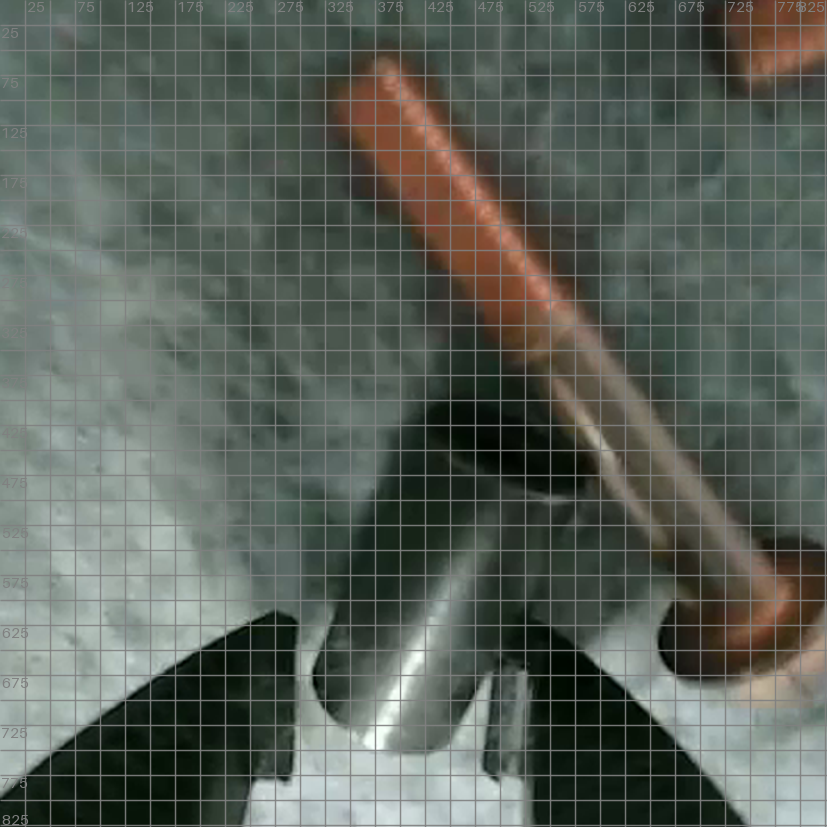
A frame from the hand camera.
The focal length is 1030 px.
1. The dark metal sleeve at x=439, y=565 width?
0.8 inches
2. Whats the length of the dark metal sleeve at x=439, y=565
1.5 inches
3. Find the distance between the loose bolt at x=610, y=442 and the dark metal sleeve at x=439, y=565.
0.8 inches
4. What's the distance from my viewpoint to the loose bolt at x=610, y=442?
4.0 inches
